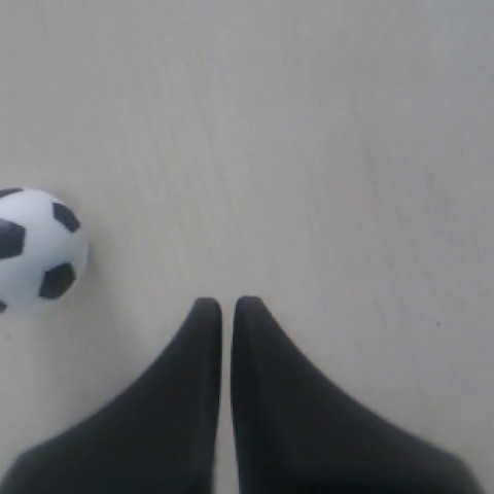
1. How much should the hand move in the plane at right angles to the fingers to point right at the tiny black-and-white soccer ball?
5.4 cm to the left and 2.2 cm up to line up with the tiny black-and-white soccer ball.
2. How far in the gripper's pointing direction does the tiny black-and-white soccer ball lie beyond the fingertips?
Looks like 1.7 cm.
